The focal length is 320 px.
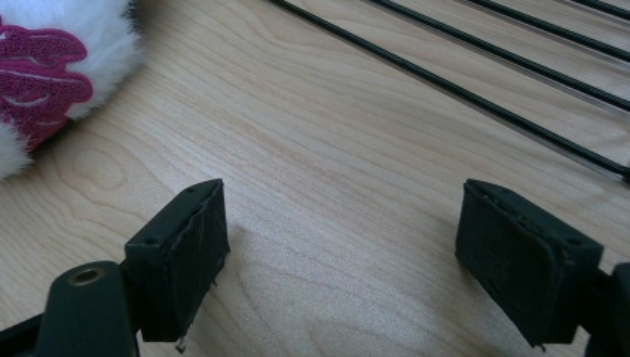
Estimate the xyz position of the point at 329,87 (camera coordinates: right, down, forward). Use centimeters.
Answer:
(0.7, -4.0, 13.8)

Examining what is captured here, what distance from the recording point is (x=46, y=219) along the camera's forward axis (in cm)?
11.1

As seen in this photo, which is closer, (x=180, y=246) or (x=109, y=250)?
(x=180, y=246)

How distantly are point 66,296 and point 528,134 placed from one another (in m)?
0.149

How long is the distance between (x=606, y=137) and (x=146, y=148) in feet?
0.585

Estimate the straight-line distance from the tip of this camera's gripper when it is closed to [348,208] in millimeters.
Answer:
4

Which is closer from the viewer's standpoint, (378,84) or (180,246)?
(180,246)

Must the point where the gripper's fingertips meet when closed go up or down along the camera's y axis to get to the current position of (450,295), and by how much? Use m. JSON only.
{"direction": "down", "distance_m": 0.027}

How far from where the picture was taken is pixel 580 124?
127mm

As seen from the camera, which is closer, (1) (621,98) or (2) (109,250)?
(2) (109,250)

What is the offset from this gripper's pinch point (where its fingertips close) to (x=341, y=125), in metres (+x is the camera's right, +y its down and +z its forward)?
(0.002, -0.030, 0.016)

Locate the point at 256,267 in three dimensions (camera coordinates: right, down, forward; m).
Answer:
(-0.018, 0.028, 0.103)

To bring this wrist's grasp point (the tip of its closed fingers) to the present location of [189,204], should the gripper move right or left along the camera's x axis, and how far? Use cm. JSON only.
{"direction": "left", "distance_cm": 3.8}

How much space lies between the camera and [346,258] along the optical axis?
10.4cm

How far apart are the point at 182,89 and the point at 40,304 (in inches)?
3.57

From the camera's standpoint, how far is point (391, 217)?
4.33 inches

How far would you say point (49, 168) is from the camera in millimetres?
120

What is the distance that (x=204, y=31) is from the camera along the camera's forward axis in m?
0.156

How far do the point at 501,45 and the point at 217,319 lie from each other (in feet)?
0.540

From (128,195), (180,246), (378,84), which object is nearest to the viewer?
(180,246)

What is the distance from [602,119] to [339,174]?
0.108 m

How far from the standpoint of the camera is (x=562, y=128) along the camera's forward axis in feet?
0.413

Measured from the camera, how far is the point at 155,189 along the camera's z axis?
0.380 ft

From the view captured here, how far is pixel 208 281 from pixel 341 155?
2.58 inches

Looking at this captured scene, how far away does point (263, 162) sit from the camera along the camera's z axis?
0.396ft

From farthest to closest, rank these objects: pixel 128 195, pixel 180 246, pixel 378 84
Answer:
pixel 378 84
pixel 128 195
pixel 180 246

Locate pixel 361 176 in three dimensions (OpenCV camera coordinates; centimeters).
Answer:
(1.8, -0.1, 11.7)
